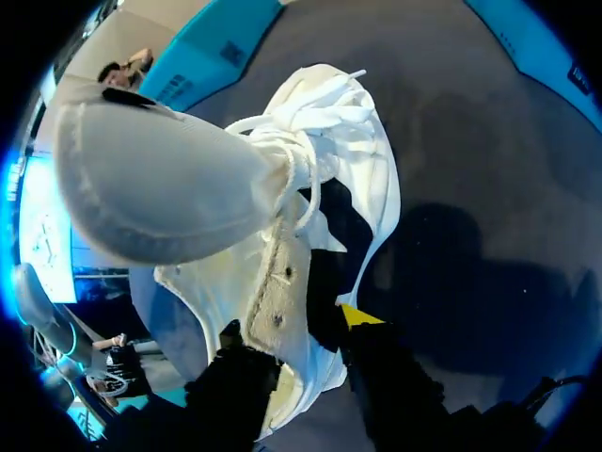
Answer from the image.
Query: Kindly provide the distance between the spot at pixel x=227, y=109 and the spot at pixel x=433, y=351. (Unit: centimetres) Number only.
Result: 39.3
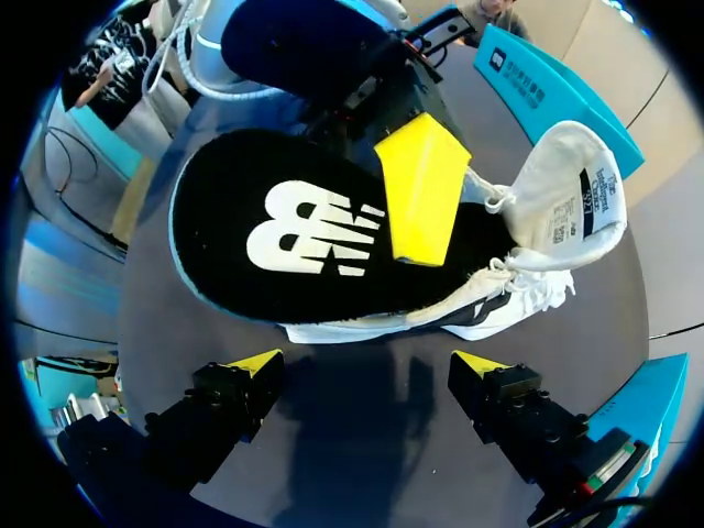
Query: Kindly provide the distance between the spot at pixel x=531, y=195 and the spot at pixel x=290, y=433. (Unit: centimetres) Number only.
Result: 25.2
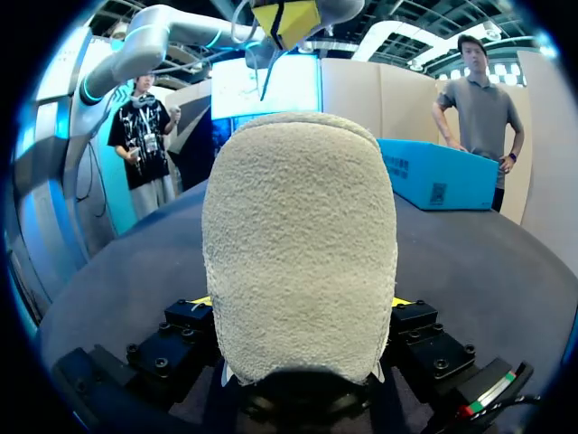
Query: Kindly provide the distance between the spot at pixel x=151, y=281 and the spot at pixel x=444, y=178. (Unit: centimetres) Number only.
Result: 52.6
